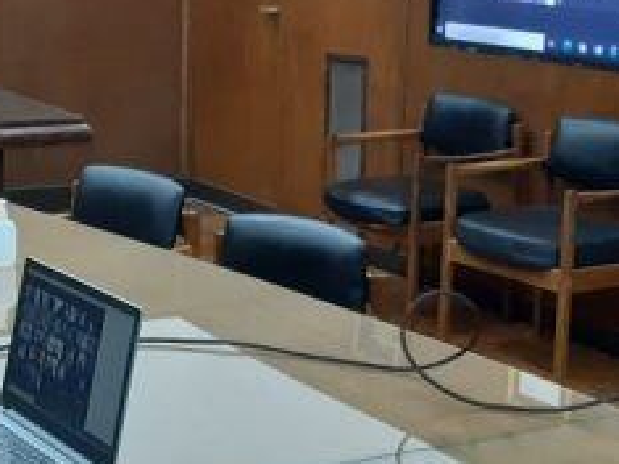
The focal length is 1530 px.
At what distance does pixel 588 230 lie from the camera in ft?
15.3

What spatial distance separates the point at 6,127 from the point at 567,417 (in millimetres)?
2553

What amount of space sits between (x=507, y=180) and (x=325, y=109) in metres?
1.14

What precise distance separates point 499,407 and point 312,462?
0.38 meters

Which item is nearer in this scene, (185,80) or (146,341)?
(146,341)

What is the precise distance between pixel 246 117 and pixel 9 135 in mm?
2511

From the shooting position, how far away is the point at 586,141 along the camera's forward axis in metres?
4.89

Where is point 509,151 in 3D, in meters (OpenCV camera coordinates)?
(0.65, -0.27, 5.27)

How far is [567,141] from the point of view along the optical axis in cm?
495

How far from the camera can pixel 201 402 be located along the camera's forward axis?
7.61 feet

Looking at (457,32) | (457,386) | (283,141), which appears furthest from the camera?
(283,141)

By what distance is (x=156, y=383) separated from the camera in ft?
7.88

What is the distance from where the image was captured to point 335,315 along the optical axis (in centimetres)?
283

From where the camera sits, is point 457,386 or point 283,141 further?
point 283,141

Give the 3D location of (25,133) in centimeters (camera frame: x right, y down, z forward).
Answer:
(-83, -29, 445)

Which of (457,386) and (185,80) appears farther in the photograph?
(185,80)

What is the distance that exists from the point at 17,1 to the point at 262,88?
1176 millimetres

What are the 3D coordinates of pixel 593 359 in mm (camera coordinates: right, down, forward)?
(879, 400, 5056)

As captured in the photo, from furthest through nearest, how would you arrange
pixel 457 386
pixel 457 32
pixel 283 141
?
1. pixel 283 141
2. pixel 457 32
3. pixel 457 386

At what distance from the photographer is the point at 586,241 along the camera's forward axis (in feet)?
15.0

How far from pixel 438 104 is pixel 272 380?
3.12m

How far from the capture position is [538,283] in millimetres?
4577

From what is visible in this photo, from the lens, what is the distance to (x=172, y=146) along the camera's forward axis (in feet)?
24.1
